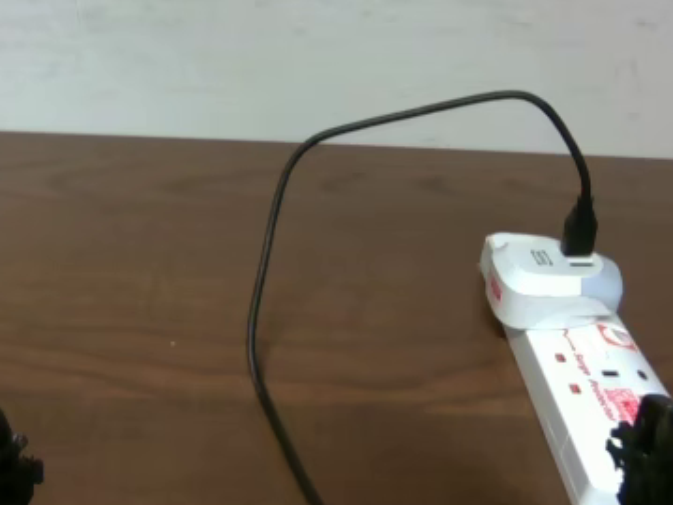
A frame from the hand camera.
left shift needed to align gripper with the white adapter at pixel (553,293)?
nope

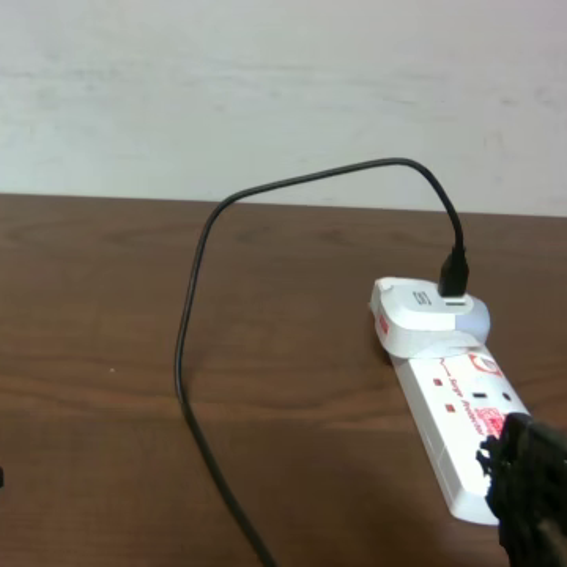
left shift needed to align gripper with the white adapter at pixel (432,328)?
nope

